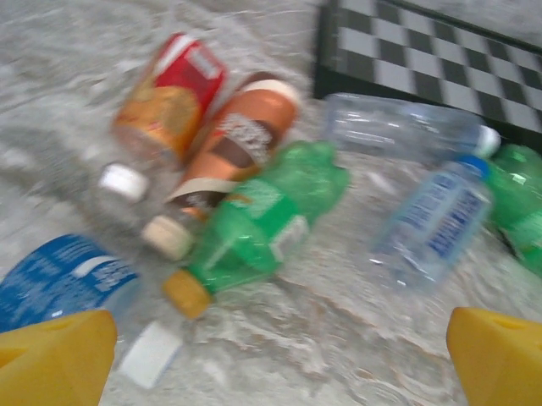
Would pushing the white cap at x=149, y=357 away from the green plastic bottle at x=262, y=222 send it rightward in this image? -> no
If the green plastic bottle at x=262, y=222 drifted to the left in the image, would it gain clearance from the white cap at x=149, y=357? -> no
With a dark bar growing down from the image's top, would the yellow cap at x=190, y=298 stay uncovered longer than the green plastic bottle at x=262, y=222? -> yes
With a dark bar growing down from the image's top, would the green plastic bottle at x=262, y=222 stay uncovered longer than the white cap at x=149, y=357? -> no
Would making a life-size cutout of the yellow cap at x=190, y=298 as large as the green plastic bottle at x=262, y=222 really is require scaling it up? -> yes
